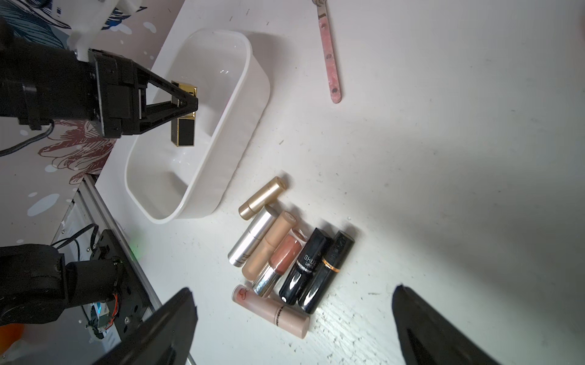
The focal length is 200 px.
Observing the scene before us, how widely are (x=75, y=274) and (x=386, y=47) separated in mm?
515

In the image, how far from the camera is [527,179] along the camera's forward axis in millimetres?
159

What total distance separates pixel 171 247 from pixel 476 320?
0.37 meters

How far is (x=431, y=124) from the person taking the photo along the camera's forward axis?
196 mm

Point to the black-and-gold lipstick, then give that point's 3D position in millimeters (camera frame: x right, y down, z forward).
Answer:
[183, 133], at (-144, -58, 269)

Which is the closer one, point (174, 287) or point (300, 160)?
point (300, 160)

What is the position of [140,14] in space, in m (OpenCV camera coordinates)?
(-0.360, -0.362, 0.479)

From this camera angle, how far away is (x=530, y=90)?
0.17 metres

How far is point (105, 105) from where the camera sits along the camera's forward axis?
175 mm

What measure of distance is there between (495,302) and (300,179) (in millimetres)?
190

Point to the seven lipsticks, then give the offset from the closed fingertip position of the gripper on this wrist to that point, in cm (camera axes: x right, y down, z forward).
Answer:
[285,259], offset (-0.9, 2.6, 12.0)

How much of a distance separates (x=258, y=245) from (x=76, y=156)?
564 mm

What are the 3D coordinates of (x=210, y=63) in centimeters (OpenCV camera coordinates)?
(-13.4, -17.7, 33.0)

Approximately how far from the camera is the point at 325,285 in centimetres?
19.4

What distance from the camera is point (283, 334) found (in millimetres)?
219

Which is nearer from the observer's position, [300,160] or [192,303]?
[192,303]

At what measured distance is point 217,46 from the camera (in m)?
0.30

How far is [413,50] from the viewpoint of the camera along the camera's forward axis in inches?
8.57

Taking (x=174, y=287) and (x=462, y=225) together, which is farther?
(x=174, y=287)
